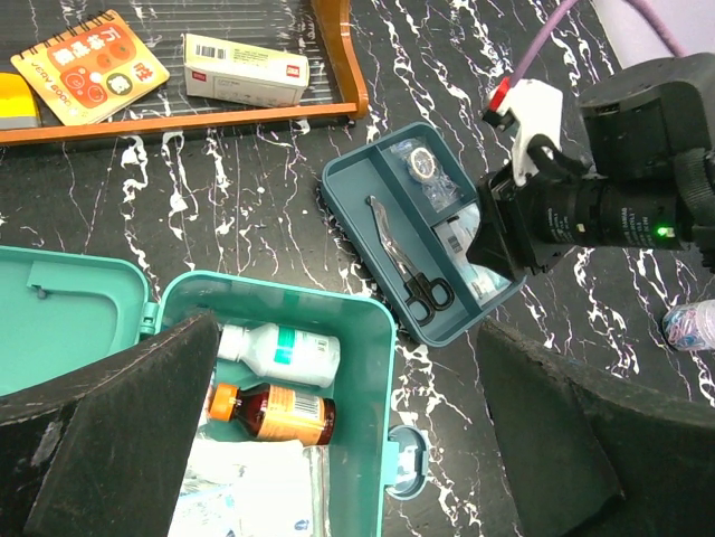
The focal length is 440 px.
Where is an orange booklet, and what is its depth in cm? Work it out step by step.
Pixel: (92, 65)
Endpoints: (42, 98), (140, 39)
Size in the image = sqrt((140 - 42)**2 + (98 - 39)**2) = 114 px
Actual size ~ 10.6 cm
Depth = focal length * actual size / size in the image = 440 * 10.6 / 114 = 40.9 cm
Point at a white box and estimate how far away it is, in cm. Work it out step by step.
Pixel: (245, 69)
Endpoints: (184, 64), (307, 83)
Size in the image = sqrt((307 - 184)**2 + (83 - 64)**2) = 124 px
Actual size ~ 11.1 cm
Depth = focal length * actual size / size in the image = 440 * 11.1 / 124 = 39.4 cm
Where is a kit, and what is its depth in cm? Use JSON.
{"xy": [373, 369], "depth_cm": 32.2}
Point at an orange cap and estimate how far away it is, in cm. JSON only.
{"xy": [223, 402], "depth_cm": 34.4}
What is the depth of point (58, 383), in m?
0.09
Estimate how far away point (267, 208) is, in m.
0.44
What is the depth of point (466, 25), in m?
0.59
